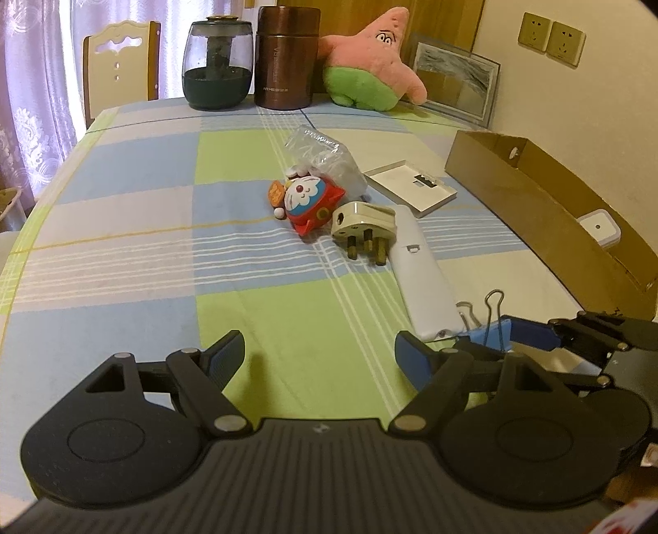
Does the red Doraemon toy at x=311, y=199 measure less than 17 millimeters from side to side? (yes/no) no
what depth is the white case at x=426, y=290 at Measured from the camera, the white case at x=426, y=290 is 22.2 centimeters away.
